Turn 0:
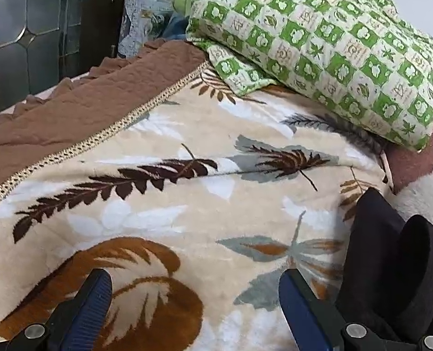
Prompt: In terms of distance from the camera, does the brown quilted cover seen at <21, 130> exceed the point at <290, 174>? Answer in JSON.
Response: {"result": false}

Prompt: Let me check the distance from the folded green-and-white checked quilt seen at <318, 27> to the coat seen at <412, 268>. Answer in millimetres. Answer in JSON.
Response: {"result_mm": 373}

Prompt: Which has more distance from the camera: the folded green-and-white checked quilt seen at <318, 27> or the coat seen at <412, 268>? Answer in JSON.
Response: {"result": "folded green-and-white checked quilt"}

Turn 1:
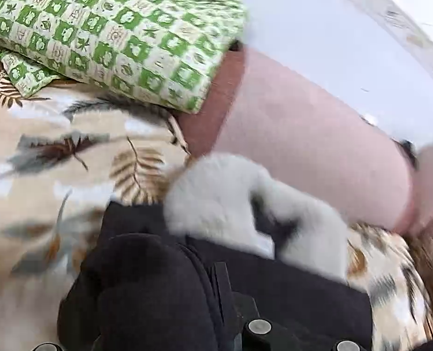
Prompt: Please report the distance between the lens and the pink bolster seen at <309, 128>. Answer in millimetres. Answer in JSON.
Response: {"result_mm": 636}

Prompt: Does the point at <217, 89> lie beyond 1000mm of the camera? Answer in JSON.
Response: {"result": false}

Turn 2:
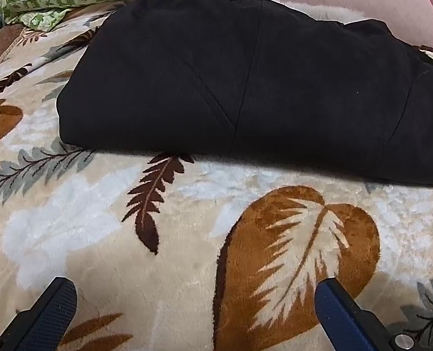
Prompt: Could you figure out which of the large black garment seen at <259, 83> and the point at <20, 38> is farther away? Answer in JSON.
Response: {"result": "point at <20, 38>"}

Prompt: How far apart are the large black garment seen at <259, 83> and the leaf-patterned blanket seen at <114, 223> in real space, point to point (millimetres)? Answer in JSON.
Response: {"result_mm": 151}

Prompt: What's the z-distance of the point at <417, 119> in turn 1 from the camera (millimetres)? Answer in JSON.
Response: {"result_mm": 858}

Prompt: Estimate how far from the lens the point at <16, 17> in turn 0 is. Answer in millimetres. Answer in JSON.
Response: {"result_mm": 502}

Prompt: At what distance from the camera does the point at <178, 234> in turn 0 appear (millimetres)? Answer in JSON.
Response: {"result_mm": 256}

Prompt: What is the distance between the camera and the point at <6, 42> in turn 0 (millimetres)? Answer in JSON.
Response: {"result_mm": 515}

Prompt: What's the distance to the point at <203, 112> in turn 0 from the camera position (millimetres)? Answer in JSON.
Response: {"result_mm": 428}

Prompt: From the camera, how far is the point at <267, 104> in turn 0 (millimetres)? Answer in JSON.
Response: {"result_mm": 482}

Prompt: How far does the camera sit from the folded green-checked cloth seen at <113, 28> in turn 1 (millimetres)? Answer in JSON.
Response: {"result_mm": 417}

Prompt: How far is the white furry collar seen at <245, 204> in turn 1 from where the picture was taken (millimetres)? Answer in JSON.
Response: {"result_mm": 438}

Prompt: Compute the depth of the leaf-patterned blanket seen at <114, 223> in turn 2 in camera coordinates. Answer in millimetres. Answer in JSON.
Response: {"result_mm": 197}

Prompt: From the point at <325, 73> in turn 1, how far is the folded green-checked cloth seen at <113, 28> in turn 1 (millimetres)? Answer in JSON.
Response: {"result_mm": 641}

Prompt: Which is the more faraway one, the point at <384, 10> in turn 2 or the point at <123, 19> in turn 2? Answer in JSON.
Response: {"result": "point at <384, 10> in turn 2"}

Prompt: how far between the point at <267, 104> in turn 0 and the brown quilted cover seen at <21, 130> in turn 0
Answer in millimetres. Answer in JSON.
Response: {"result_mm": 383}

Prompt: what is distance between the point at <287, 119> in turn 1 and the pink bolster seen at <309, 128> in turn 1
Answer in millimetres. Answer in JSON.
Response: {"result_mm": 61}

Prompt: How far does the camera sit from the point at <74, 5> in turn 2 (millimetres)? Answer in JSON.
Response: {"result_mm": 531}

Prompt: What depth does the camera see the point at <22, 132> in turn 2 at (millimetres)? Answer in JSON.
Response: {"result_mm": 268}

